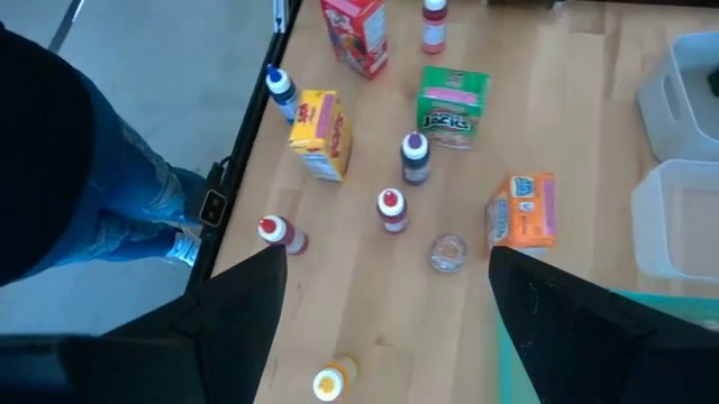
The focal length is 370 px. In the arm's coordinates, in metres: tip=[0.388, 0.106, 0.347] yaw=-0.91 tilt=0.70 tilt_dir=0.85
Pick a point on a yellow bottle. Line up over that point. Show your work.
Yellow bottle: at (335, 377)
Going straight down, the gripper lands at: (411, 309)
Offset right in the picture: about -0.073 m
Offset up in the picture: about -0.068 m
Picture right, in the arm's axes = (cos(yaw), sin(yaw)) = (cos(-0.91), sin(-0.91)) = (0.614, -0.790)
Picture up, in the arm's axes = (-sin(yaw), cos(yaw)) = (0.790, 0.614)
Move = offset right * picture right + offset up * picture up = -0.073 * (0.614, -0.790) + (-0.068) * (0.790, 0.614) = (-0.099, 0.016) m
Goal = tip + move = (0.388, 0.106) + (-0.099, 0.016) = (0.289, 0.122) m
Length of the move = sqrt((-0.099)^2 + 0.016^2) = 0.100 m
Lined up already (within 0.02 m)? 0.100 >= 0.02, so no
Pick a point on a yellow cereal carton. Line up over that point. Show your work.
Yellow cereal carton: at (320, 135)
Going straight down, the gripper lands at: (411, 309)
Offset right in the picture: about -0.088 m
Offset up in the picture: about 0.175 m
Picture right, in the arm's axes = (cos(yaw), sin(yaw)) = (cos(-0.91), sin(-0.91)) = (0.614, -0.790)
Picture up, in the arm's axes = (-sin(yaw), cos(yaw)) = (0.790, 0.614)
Move = offset right * picture right + offset up * picture up = -0.088 * (0.614, -0.790) + 0.175 * (0.790, 0.614) = (0.084, 0.177) m
Goal = tip + move = (0.388, 0.106) + (0.084, 0.177) = (0.472, 0.283) m
Length of the move = sqrt(0.084^2 + 0.177^2) = 0.196 m
Lined up already (within 0.02 m)? 0.196 >= 0.02, so no
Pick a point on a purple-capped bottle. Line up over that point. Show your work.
Purple-capped bottle: at (416, 144)
Going straight down, the gripper lands at: (411, 309)
Offset right in the picture: about 0.014 m
Offset up in the picture: about 0.171 m
Picture right, in the arm's axes = (cos(yaw), sin(yaw)) = (cos(-0.91), sin(-0.91)) = (0.614, -0.790)
Picture up, in the arm's axes = (-sin(yaw), cos(yaw)) = (0.790, 0.614)
Move = offset right * picture right + offset up * picture up = 0.014 * (0.614, -0.790) + 0.171 * (0.790, 0.614) = (0.144, 0.094) m
Goal = tip + move = (0.388, 0.106) + (0.144, 0.094) = (0.532, 0.200) m
Length of the move = sqrt(0.144^2 + 0.094^2) = 0.172 m
Lined up already (within 0.02 m)? 0.172 >= 0.02, so no
